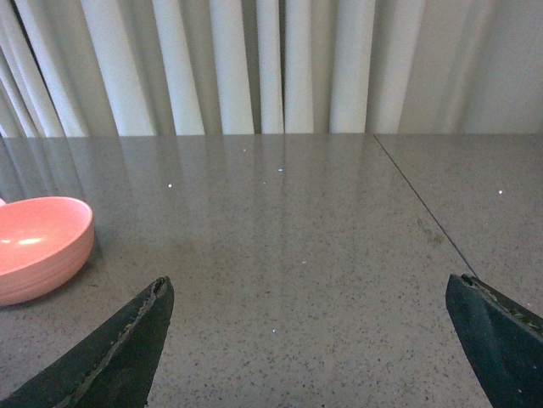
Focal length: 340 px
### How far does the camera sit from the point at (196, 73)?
Around 66.2 centimetres

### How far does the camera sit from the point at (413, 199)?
Around 46.4 centimetres

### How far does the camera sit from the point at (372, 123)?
Around 71.9 centimetres

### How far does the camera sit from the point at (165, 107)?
Around 70.7 centimetres

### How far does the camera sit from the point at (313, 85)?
Around 67.0 centimetres

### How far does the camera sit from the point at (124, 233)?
Around 40.2 centimetres

